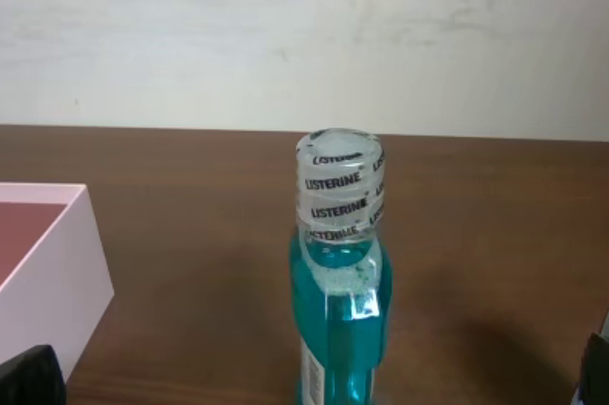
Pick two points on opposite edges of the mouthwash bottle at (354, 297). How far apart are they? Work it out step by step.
Real size ≈ 3.7 cm
Opposite edges: (292, 297), (390, 297)
Size in pixels = 390 - 292 = 98 px
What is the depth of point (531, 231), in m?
0.434
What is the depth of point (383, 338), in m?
0.185
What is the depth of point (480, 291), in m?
0.367
